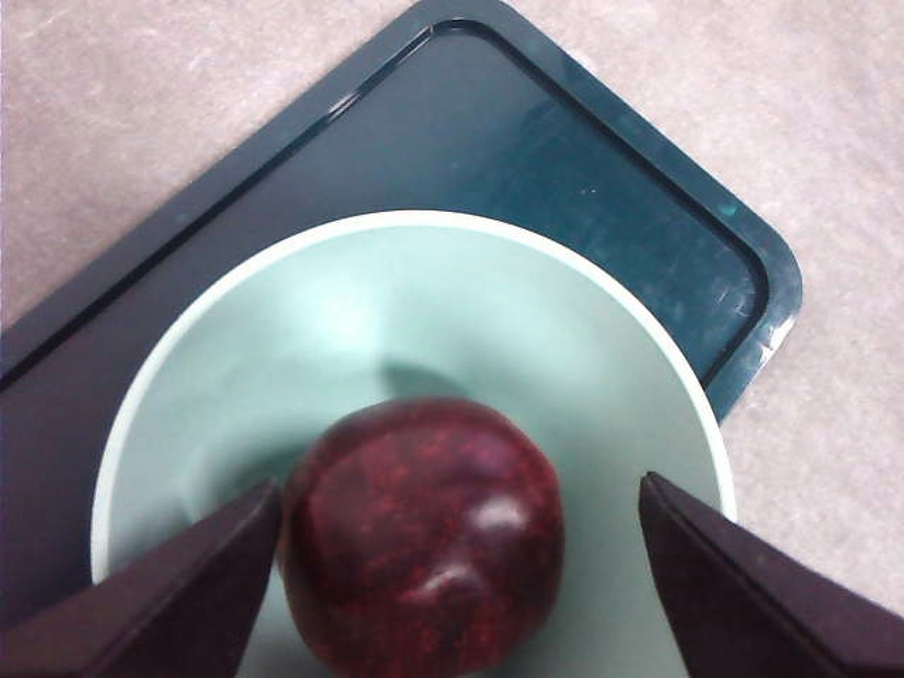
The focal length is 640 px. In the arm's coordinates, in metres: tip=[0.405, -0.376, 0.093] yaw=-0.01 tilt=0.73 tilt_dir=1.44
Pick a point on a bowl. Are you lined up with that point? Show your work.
Bowl: at (369, 310)
Spot straight below the gripper: (467, 494)
Gap right in the picture ≈ -0.022 m
Gap up in the picture ≈ 0.049 m
Picture right, in the arm's axes = (cos(yaw), sin(yaw)) = (cos(-0.01), sin(-0.01)) = (1.000, -0.010)
Picture up, in the arm's axes = (-sin(yaw), cos(yaw)) = (0.010, 1.000)
Move = gap right × picture right + gap up × picture up = -0.022 × (1.000, -0.010) + 0.049 × (0.010, 1.000) = (-0.022, 0.049) m
New position = tip + move = (0.405, -0.376) + (-0.022, 0.049) = (0.383, -0.327) m
Length of the move = √((-0.022)² + 0.049²) = 0.054 m
Lined up (within 0.02 m)? 0.054 ≥ 0.02, so no
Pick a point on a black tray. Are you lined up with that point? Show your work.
Black tray: at (459, 112)
Spot straight below the gripper: (467, 494)
Gap right in the picture ≈ 0.003 m
Gap up in the picture ≈ 0.130 m
Picture right, in the arm's axes = (cos(yaw), sin(yaw)) = (cos(-0.01), sin(-0.01)) = (1.000, -0.010)
Picture up, in the arm's axes = (-sin(yaw), cos(yaw)) = (0.010, 1.000)
Move = gap right × picture right + gap up × picture up = 0.003 × (1.000, -0.010) + 0.130 × (0.010, 1.000) = (0.004, 0.130) m
New position = tip + move = (0.405, -0.376) + (0.004, 0.130) = (0.409, -0.246) m
Length of the move = √(0.004² + 0.130²) = 0.130 m
Lined up (within 0.02 m)? 0.130 ≥ 0.02, so no
